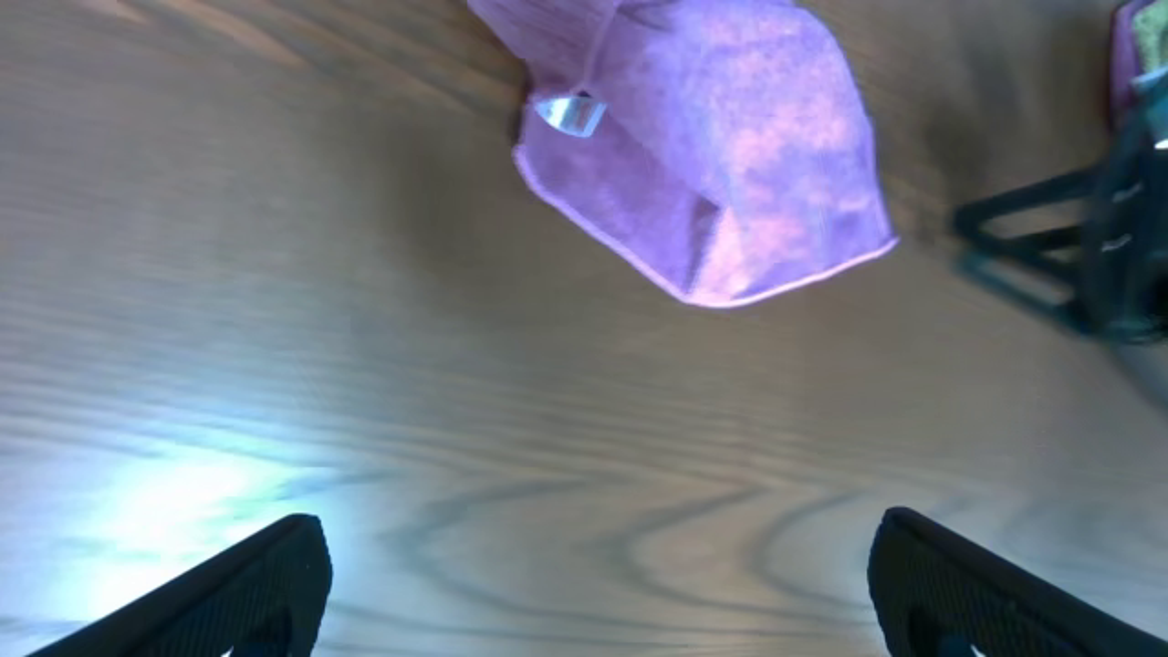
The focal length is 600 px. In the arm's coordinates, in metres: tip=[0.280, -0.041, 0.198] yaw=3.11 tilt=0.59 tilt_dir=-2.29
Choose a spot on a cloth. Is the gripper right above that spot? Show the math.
Cloth: pixel (719, 183)
Where the gripper would land: (416, 390)
Offset right in the picture ≈ 0.144 m
Offset up in the picture ≈ 0.108 m
Picture right, in the arm's axes = (cos(yaw), sin(yaw)) = (cos(3.11), sin(3.11)) = (-1.000, 0.032)
Picture up, in the arm's axes = (-sin(yaw), cos(yaw)) = (-0.032, -1.000)
Move = offset right × picture right + offset up × picture up = 0.144 × (-1.000, 0.032) + 0.108 × (-0.032, -1.000) = (-0.147, -0.103) m
Goal = tip + move = (0.280, -0.041) + (-0.147, -0.103) = (0.133, -0.144) m
Length of the move = √((-0.147)² + (-0.103)²) = 0.179 m
Lined up (within 0.02 m)? 0.179 ≥ 0.02, so no
